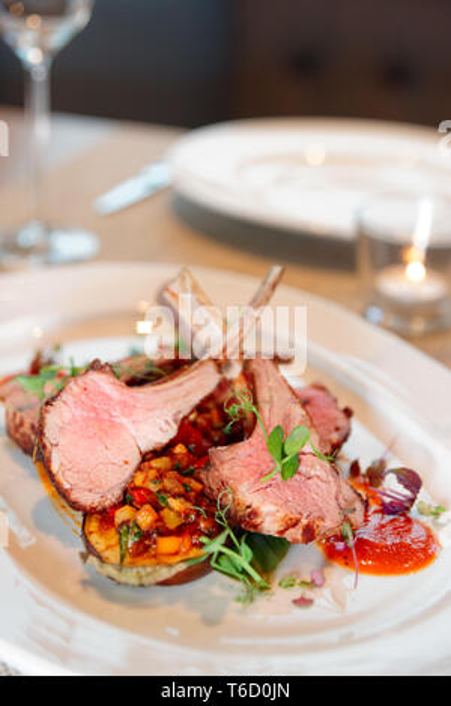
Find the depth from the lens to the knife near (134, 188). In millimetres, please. around 962 millimetres
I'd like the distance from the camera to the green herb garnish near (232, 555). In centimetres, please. around 54.3 centimetres
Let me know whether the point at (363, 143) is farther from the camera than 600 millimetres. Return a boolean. true
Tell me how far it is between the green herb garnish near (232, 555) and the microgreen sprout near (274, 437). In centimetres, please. around 5.9 centimetres
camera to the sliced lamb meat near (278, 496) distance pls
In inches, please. around 22.0 inches
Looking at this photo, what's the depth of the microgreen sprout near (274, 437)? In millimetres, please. around 572 millimetres
